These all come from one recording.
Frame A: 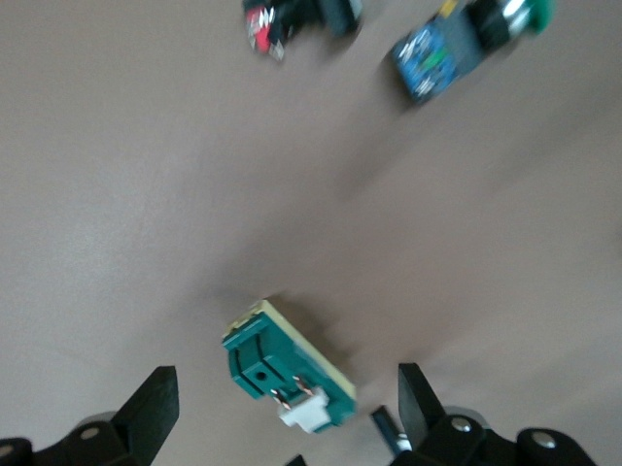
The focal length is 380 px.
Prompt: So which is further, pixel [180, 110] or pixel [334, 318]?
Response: I think pixel [334, 318].

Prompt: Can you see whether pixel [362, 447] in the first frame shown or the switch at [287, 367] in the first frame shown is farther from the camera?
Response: Pixel [362, 447] in the first frame shown.

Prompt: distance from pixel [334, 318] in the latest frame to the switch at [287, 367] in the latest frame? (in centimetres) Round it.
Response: ~6 centimetres

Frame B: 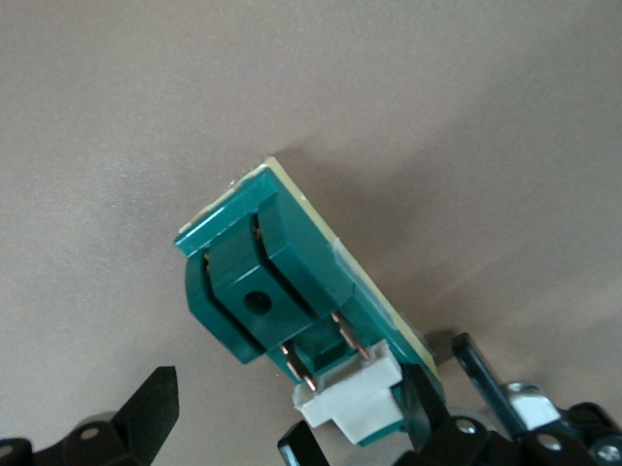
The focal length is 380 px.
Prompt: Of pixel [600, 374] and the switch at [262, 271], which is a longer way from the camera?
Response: Pixel [600, 374] lies farther out.

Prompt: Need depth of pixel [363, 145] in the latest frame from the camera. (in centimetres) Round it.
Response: Around 14 centimetres.

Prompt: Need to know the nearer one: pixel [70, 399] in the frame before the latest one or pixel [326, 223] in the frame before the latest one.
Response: It looks like pixel [326, 223] in the frame before the latest one is nearer.

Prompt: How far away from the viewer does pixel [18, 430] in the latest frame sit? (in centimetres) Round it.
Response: Roughly 20 centimetres.

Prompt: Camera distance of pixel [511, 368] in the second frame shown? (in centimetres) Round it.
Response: The depth is 18 centimetres.

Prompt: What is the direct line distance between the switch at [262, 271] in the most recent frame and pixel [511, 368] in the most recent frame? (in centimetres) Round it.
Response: ~14 centimetres

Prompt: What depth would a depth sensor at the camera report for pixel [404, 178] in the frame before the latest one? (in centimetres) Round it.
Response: It's 26 centimetres away.

